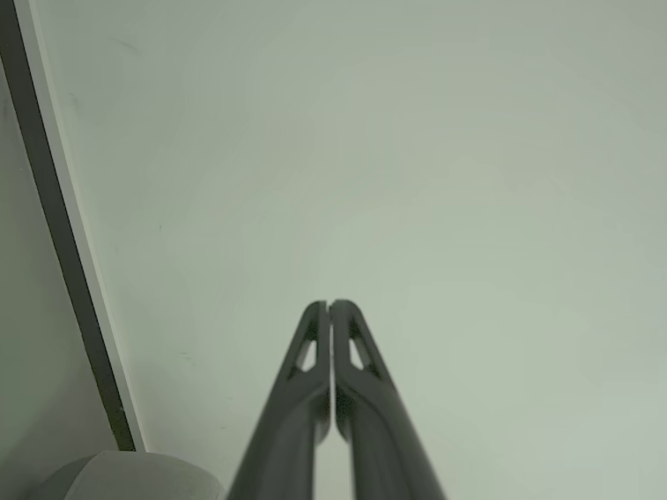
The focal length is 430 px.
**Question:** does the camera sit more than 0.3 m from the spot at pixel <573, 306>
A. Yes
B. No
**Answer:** A

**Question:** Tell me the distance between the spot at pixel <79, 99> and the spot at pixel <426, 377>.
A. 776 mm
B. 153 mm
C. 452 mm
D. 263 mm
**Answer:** A

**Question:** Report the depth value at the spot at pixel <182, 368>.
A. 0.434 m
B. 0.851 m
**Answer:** B

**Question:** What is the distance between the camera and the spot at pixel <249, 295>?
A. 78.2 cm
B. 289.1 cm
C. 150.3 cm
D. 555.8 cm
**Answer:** A

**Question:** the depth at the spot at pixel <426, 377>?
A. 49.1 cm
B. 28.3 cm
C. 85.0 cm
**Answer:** C

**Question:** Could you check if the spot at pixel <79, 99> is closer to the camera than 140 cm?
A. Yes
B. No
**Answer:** A

